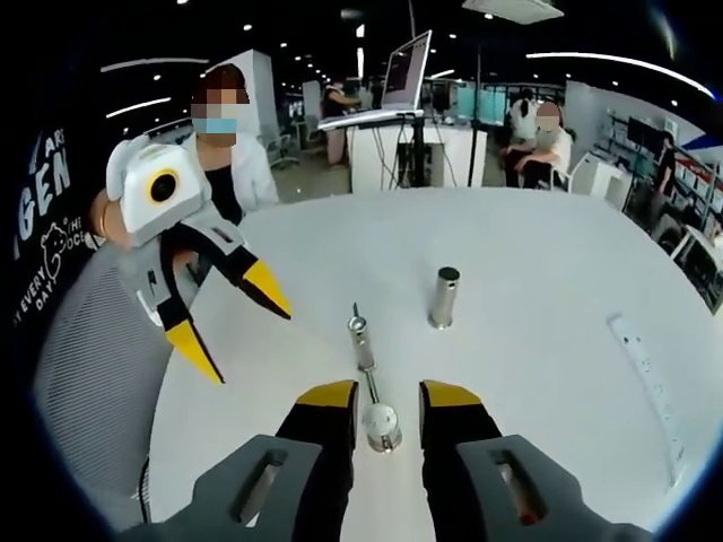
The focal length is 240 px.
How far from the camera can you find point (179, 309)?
12.0cm

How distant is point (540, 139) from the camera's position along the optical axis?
1.651 metres

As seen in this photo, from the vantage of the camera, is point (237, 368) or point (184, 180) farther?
point (237, 368)

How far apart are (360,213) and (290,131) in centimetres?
467.2

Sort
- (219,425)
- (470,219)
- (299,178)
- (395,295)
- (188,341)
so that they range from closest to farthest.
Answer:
(188,341) < (219,425) < (395,295) < (470,219) < (299,178)

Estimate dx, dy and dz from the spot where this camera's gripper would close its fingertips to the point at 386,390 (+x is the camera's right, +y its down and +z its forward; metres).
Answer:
(0.005, 0.036, 0.064)

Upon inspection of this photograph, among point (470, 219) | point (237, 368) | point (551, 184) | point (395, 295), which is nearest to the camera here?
point (237, 368)

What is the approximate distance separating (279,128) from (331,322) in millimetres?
4825

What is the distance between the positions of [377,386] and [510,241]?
1.018 feet

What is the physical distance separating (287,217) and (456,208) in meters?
0.339

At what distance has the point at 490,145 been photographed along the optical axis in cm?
278.7

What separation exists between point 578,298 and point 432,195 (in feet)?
1.180

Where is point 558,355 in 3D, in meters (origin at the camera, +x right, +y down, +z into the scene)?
(0.192, 0.083, 0.189)

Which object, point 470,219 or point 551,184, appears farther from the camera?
point 551,184

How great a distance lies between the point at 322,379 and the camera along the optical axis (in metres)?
0.199

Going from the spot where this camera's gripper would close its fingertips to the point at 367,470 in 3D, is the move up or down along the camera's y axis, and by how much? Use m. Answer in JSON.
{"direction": "down", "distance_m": 0.083}

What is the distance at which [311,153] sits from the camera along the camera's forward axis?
4191mm

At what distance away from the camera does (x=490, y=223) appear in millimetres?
396

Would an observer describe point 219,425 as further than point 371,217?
No

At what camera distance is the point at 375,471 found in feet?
0.442

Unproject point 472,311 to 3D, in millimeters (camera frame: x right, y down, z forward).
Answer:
(106, 39, 249)

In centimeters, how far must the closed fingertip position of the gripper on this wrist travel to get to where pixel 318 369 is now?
10.3

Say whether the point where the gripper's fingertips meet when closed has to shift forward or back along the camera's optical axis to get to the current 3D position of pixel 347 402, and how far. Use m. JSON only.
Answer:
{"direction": "back", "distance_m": 0.039}

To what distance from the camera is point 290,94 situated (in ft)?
11.612

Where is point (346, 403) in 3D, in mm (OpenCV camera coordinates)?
(-12, 51, 86)

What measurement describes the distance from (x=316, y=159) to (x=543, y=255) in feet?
15.106

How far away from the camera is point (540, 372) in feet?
0.593
